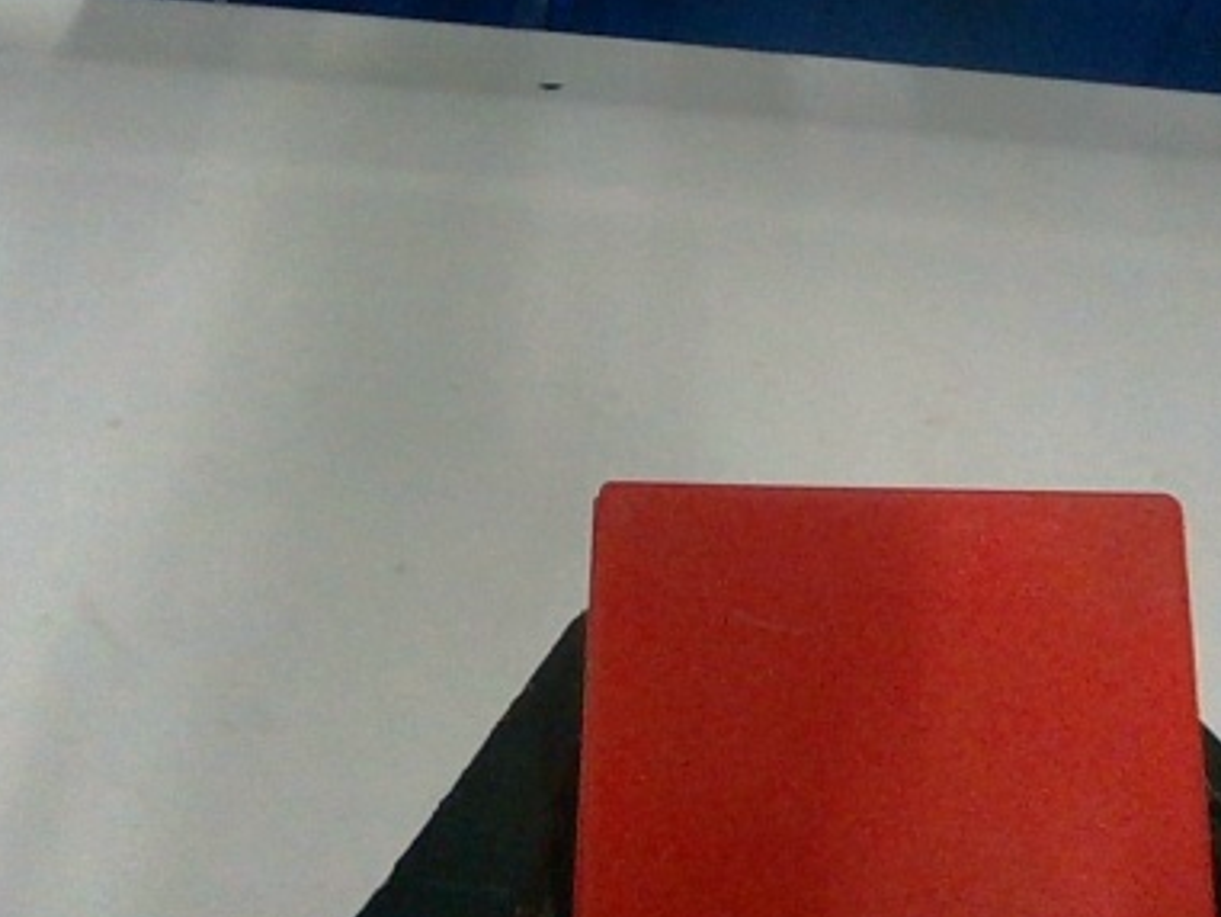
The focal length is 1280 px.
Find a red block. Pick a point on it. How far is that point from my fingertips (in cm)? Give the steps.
Where the fingertips would meet: pixel (841, 669), depth ~ 10.1 cm
Red block: pixel (898, 870), depth ~ 7.1 cm
Forward = object depth - fingertip depth = 7.1 - 10.1 = -3.0 cm
Right of the fingertips ~ 0.1 cm
Down from the fingertips ~ 0.4 cm
Straight-line distance = sqrt(forward**2 + right**2 + down**2) = sqrt((-3.0)**2 + 0.1**2 + 0.4**2) = 3.0 cm
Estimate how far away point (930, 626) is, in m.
0.074
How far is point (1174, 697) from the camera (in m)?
0.075
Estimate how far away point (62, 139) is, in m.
0.390
